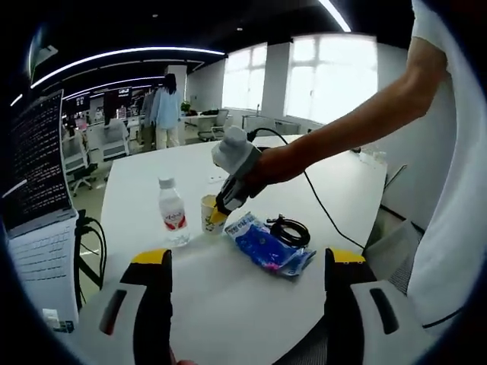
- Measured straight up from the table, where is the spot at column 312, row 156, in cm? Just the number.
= 23.5
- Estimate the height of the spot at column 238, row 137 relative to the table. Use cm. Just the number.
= 25.4
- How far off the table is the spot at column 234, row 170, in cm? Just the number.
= 20.0
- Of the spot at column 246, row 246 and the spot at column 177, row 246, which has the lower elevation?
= spot at column 177, row 246
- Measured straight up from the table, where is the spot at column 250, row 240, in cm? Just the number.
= 2.3
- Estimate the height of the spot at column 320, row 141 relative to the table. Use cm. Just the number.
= 26.4
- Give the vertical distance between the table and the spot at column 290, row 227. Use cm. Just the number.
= 0.0
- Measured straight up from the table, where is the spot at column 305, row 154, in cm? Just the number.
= 23.6
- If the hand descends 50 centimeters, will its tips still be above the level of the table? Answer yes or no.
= No.
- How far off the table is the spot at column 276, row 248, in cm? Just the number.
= 3.4
